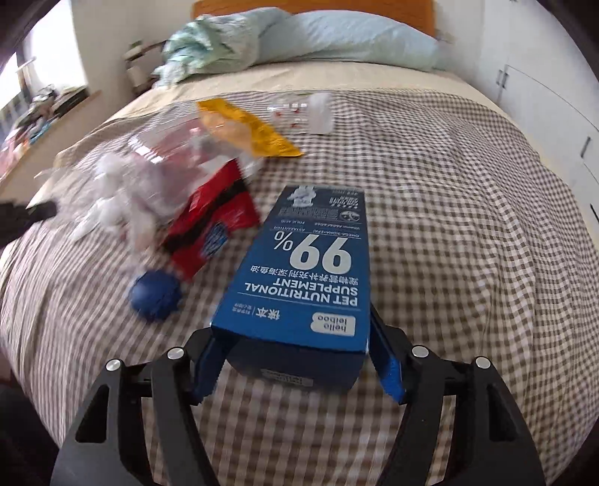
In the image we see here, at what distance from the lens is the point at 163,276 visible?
183mm

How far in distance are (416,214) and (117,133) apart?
0.741 metres

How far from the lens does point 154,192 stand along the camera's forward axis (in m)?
0.182

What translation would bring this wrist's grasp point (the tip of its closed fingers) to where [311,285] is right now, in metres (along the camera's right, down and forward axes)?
(0.004, -0.021, -0.033)

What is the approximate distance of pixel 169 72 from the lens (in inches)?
28.55

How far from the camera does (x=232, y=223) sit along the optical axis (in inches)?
8.37

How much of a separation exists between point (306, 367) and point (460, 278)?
0.175 meters

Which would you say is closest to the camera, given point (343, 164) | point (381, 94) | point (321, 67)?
point (343, 164)

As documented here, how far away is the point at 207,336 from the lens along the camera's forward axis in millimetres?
85

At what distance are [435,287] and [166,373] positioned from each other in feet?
0.666

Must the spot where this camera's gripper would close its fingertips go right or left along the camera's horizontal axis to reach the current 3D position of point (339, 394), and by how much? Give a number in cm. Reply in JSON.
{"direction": "right", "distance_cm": 2.7}

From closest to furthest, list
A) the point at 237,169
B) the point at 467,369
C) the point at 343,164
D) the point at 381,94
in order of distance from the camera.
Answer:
the point at 467,369, the point at 237,169, the point at 343,164, the point at 381,94

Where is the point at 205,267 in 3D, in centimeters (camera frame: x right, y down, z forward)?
(-8.7, 1.9, 20.5)

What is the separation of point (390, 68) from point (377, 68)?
81 mm

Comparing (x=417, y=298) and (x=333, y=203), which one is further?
(x=417, y=298)

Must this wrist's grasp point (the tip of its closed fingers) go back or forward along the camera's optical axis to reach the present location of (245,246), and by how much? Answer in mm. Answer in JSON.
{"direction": "forward", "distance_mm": 87}

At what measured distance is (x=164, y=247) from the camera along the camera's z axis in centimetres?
16.3

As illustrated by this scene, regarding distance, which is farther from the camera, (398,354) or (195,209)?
(195,209)

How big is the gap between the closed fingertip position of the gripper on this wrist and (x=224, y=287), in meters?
0.091

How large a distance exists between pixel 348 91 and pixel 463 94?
1.847 feet

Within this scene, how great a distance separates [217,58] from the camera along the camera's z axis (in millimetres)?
656

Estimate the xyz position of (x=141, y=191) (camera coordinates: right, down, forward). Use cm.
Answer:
(-15.0, -5.4, 18.0)

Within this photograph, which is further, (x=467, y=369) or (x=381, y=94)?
(x=381, y=94)

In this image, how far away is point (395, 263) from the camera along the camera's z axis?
7.64 inches

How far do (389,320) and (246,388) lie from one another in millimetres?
119

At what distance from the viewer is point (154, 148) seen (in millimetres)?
174

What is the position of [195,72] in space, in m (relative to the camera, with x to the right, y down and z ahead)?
(-0.452, -0.777, 0.725)
